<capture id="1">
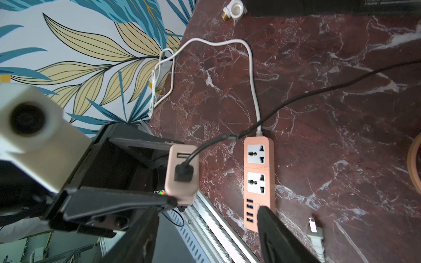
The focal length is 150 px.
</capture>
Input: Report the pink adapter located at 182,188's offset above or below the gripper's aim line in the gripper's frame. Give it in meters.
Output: Up 0.001 m.
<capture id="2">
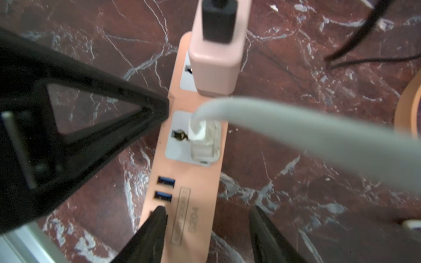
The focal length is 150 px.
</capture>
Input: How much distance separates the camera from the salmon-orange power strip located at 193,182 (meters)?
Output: 0.102 m.
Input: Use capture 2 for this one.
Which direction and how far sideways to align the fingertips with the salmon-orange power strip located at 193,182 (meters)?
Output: Left 0.010 m.
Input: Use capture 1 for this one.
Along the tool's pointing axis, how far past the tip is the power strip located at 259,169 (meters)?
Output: 0.154 m.
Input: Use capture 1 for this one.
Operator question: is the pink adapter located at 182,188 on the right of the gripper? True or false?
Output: False.
